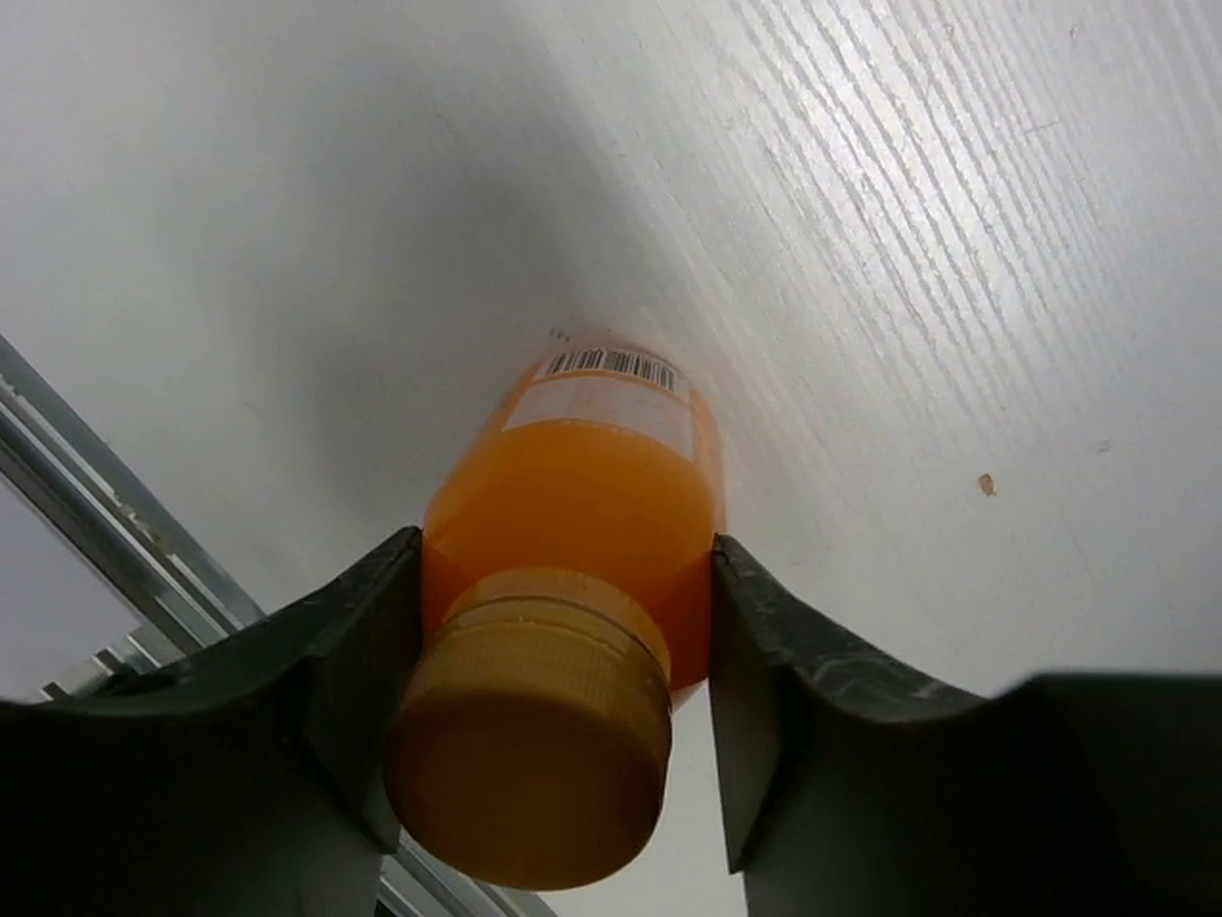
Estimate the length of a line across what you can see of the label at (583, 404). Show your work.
True size ≈ 3.6 cm
Edge pixels: (523, 394), (691, 422)
Size in pixels = √((691 - 523)² + (422 - 394)²) = 170 px
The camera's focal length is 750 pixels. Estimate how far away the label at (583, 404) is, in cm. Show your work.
Distance = focal length · true size / size in pixels = 750 · 3.6 / 170 = 15.9 cm
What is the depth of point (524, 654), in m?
0.101
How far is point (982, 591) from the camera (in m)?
0.212
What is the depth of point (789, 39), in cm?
16.1
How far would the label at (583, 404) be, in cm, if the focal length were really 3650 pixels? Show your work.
Distance = focal length · true size / size in pixels = 3650 · 3.6 / 170 = 77.3 cm
